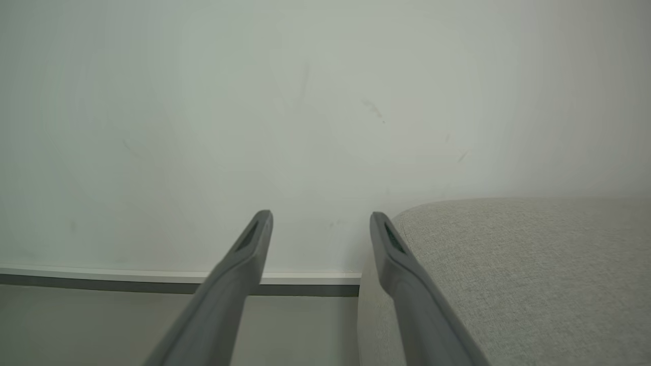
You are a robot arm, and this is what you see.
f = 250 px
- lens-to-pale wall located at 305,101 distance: 38 cm
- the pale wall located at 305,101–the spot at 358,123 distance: 9 cm
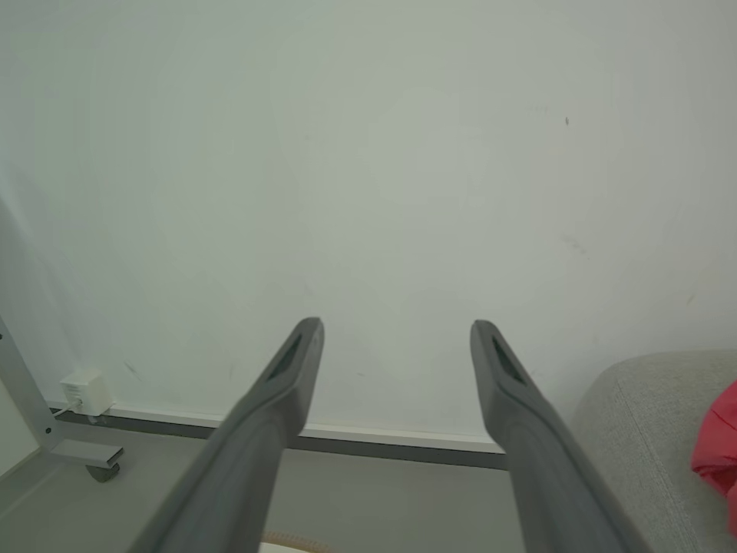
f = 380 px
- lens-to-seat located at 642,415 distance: 33 cm
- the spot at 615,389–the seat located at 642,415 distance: 6 cm
